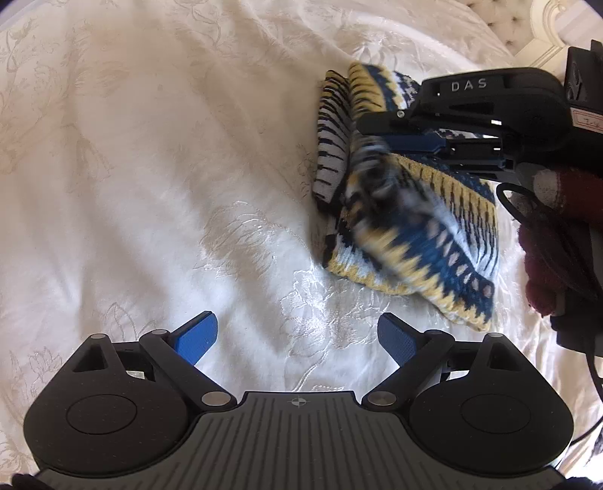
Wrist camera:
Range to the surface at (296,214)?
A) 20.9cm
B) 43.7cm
A

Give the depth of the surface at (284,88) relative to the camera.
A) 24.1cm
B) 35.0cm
A

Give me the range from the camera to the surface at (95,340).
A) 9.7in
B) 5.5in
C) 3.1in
C

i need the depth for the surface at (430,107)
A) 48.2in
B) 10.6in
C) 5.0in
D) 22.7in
C

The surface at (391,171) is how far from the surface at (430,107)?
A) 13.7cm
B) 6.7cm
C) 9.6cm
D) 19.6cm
B

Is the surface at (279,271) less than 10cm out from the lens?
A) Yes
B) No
B

